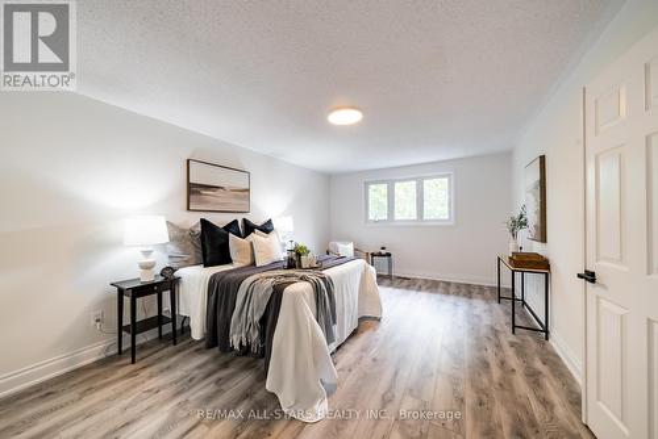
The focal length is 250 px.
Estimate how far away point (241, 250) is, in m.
2.861
